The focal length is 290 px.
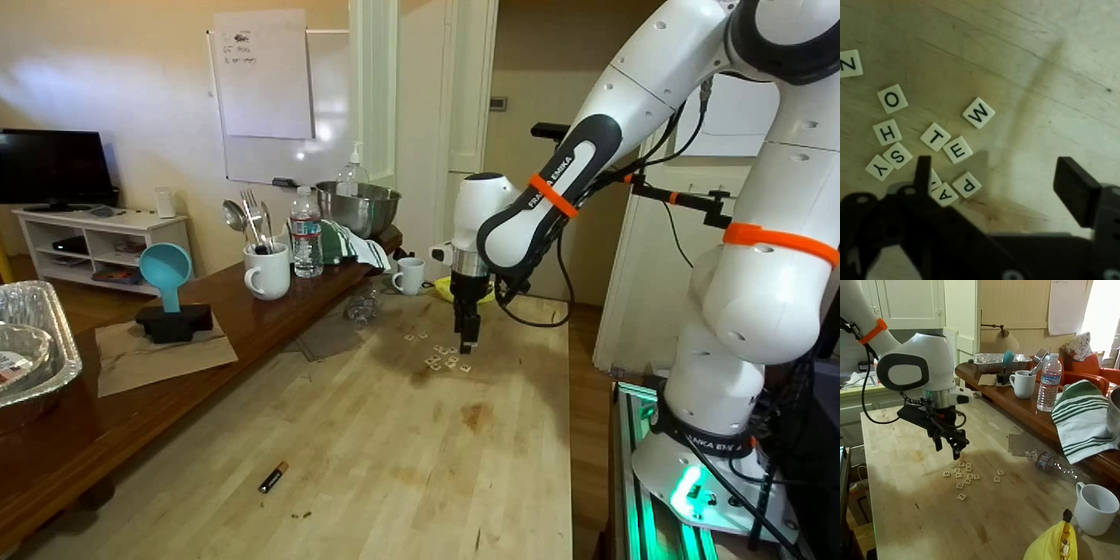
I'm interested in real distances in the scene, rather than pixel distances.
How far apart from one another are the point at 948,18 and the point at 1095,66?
0.112 meters

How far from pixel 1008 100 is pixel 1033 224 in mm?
119

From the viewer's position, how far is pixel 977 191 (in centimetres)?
25.3

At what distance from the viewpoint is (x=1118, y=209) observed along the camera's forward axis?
10.8 cm

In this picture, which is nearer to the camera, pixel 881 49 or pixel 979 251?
pixel 979 251

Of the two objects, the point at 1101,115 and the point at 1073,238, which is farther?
the point at 1101,115

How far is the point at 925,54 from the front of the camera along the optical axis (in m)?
0.209

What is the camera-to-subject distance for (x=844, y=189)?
0.244 metres

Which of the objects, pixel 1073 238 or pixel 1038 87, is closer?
pixel 1073 238

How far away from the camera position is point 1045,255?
9.0 cm

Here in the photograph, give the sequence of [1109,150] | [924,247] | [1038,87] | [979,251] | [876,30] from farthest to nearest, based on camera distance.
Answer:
[1109,150], [1038,87], [876,30], [924,247], [979,251]

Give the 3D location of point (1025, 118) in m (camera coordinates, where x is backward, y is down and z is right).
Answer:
(-0.232, -0.017, 0.035)

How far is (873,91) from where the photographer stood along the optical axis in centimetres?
21.5

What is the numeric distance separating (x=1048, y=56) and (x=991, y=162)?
0.303 feet

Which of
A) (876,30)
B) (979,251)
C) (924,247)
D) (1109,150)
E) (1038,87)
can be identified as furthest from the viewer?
(1109,150)

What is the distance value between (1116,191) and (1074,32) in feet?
0.421

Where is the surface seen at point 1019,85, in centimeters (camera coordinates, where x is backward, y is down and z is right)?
(-22.2, -4.1, 2.9)

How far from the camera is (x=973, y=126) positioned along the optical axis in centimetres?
23.2

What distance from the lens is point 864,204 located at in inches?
4.06

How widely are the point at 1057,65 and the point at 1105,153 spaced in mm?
84

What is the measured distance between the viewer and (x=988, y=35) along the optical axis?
20.7cm

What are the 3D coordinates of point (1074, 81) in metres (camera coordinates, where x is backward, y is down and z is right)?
(-0.224, -0.043, 0.068)

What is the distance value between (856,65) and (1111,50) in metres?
0.185
